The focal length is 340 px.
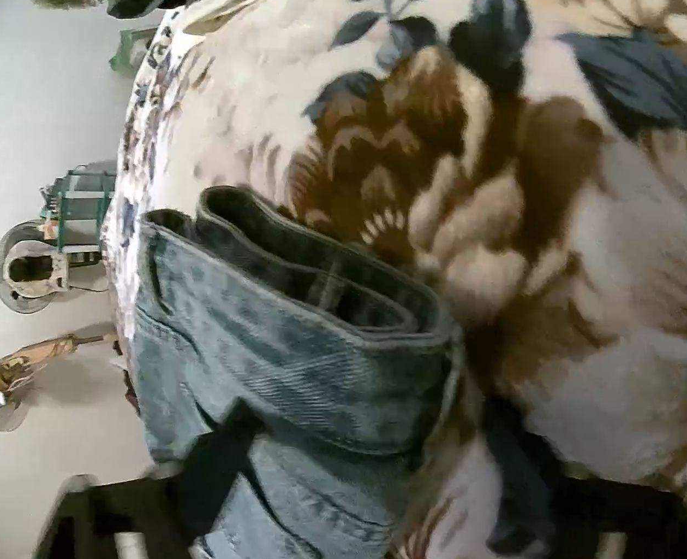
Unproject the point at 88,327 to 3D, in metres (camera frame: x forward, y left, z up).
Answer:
(1.924, 1.901, -0.288)

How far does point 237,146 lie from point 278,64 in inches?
2.44

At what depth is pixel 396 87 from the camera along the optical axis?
0.127 meters

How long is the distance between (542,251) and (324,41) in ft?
0.516

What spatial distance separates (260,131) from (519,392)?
0.641 feet

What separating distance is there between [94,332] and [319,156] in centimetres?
260.8

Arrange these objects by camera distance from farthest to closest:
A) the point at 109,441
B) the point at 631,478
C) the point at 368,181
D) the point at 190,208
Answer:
the point at 109,441
the point at 190,208
the point at 368,181
the point at 631,478

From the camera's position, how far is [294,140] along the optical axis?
17.0cm

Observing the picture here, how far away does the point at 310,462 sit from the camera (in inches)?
4.29

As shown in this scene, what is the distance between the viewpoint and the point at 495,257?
0.347 ft

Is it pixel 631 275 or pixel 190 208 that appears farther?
pixel 190 208

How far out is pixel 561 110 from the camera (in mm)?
84

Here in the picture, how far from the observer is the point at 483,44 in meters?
0.099

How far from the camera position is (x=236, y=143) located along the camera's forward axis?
21.0 centimetres

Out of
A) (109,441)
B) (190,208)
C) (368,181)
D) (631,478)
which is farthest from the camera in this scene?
(109,441)

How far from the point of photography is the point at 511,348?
103 mm

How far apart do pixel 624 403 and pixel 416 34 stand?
0.541ft

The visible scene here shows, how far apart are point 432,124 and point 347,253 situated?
62mm

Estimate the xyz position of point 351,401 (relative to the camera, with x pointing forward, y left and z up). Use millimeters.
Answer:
(94, -2, -36)

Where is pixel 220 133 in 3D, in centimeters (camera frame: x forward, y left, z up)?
(22.5, 9.4, 11.2)

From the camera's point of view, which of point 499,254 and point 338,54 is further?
point 338,54

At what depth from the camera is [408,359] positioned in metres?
0.089

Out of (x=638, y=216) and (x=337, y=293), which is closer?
(x=638, y=216)
